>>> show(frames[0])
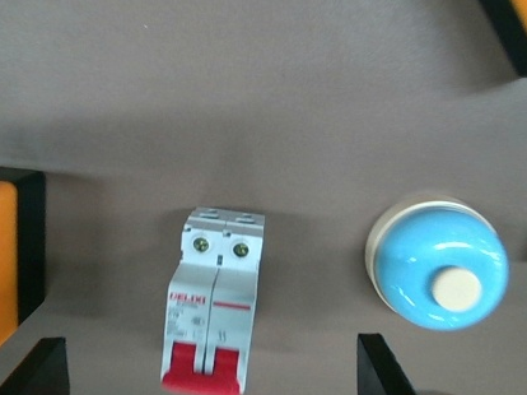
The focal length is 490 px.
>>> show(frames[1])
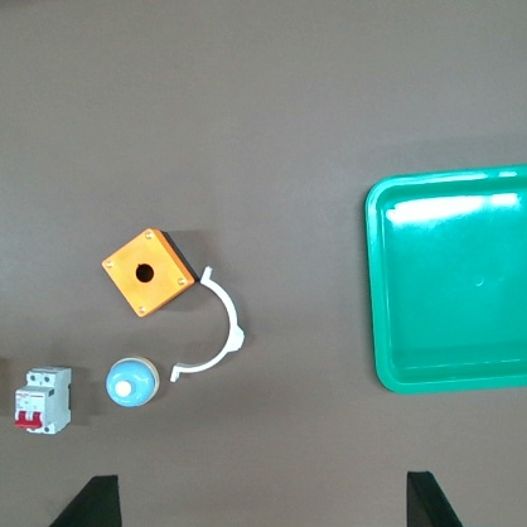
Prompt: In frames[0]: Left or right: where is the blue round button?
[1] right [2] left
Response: [1]

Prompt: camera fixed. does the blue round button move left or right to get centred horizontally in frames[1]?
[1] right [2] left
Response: [1]

